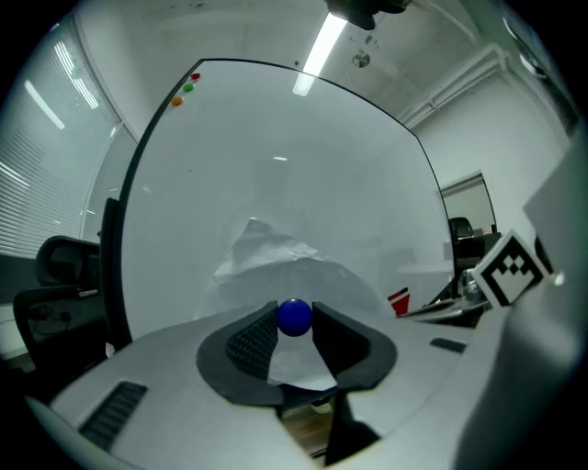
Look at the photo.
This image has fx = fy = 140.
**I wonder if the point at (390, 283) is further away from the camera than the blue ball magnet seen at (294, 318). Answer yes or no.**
yes

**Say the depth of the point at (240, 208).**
~19.0 cm

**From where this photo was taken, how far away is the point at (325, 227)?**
~23.0 cm

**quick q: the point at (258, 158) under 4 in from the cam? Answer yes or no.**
no

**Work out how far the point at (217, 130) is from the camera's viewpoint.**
~19.7 cm

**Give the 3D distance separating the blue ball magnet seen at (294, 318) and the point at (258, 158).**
~23.4 cm

